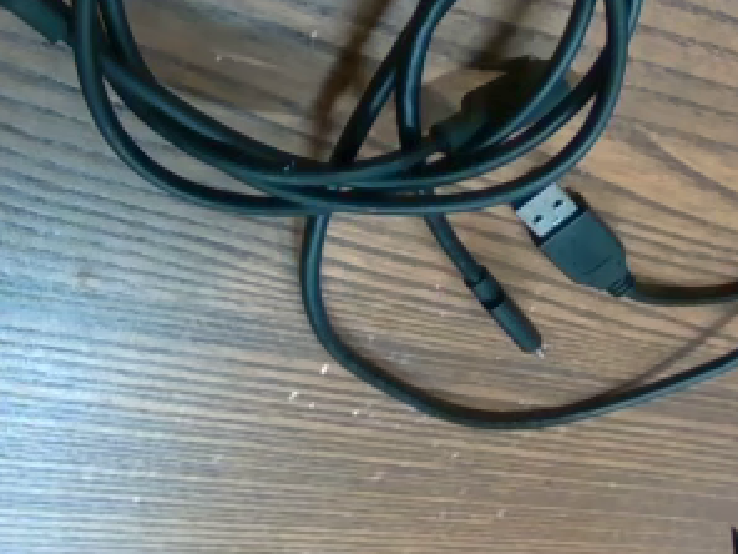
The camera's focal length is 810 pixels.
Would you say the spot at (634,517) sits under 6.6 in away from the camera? no
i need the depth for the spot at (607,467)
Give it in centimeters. 27.5
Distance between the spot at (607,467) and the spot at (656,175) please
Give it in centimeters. 11.2
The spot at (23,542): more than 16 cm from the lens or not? yes
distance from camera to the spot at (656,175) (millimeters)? 209
